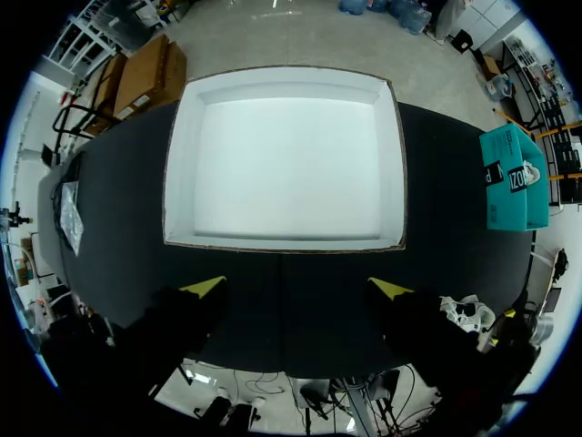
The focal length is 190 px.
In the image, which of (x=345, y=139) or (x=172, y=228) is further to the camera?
(x=345, y=139)

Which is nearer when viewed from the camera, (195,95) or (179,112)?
(179,112)

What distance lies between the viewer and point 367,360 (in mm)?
360

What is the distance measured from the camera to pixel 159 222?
35.7 centimetres

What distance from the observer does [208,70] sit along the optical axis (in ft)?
3.638

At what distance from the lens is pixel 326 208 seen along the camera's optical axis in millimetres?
349

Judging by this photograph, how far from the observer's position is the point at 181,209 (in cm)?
30.0

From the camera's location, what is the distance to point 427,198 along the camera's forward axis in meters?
0.349

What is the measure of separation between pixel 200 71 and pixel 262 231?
160.1 centimetres

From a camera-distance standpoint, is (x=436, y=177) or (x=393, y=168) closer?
(x=393, y=168)

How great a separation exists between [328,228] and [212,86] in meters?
0.353

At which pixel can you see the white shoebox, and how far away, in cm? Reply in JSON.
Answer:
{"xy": [291, 165], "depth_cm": 34.8}

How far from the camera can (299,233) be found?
0.350m

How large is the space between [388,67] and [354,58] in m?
0.296

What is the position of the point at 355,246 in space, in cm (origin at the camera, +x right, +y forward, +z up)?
(8.8, 26.7, -4.6)

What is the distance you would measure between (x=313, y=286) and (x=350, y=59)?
1.568 metres

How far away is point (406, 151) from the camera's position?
1.139 ft

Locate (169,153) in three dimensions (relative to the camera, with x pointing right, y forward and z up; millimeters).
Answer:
(-201, 250, 98)
